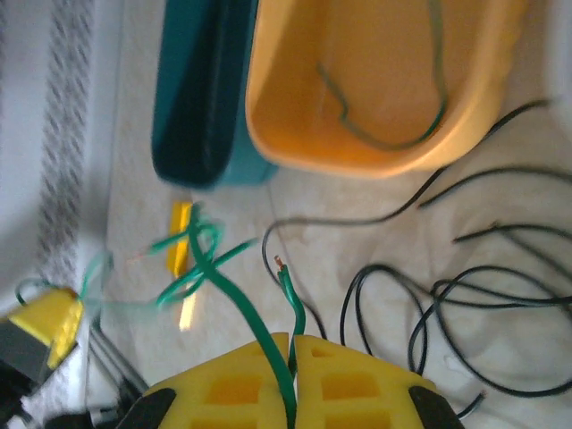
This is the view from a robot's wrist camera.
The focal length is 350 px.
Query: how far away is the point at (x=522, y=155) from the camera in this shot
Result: 0.186 m
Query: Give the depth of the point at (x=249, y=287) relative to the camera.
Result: 0.354 m
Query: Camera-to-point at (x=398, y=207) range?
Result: 0.238 m
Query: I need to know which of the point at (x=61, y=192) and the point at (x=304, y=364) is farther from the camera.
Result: the point at (x=61, y=192)
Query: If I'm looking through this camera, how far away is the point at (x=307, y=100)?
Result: 0.282 m
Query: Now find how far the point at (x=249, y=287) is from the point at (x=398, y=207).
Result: 0.179 m
